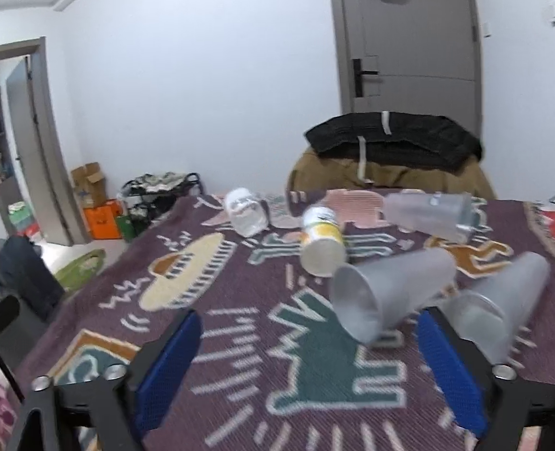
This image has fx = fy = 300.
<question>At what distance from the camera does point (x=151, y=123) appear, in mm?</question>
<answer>It's about 2017 millimetres away.</answer>
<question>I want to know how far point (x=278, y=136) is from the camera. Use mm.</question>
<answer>1853 millimetres.</answer>
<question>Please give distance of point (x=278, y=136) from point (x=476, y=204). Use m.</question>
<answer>1.515 metres</answer>
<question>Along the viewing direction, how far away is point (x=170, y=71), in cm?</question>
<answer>Roughly 178.9 centimetres from the viewpoint.</answer>
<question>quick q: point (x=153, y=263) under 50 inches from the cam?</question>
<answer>Yep.</answer>
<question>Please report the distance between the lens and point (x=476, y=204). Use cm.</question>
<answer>49.0 centimetres, roughly.</answer>
